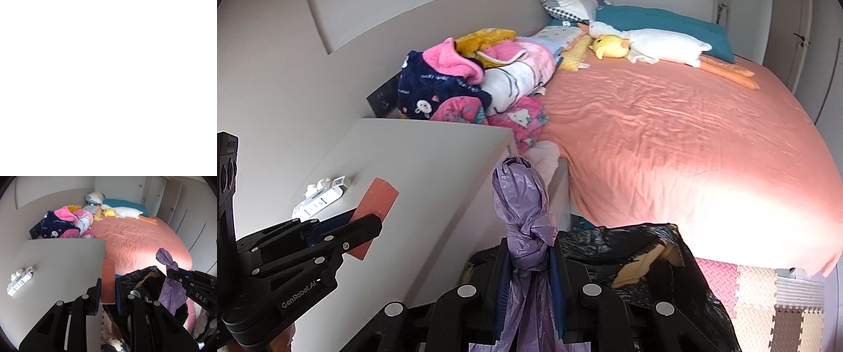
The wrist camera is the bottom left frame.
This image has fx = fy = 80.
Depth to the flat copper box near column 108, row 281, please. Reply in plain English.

That's 109 mm.

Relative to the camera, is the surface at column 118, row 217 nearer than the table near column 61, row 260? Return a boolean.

false

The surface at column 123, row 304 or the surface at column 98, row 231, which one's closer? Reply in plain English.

The nearer one is the surface at column 123, row 304.

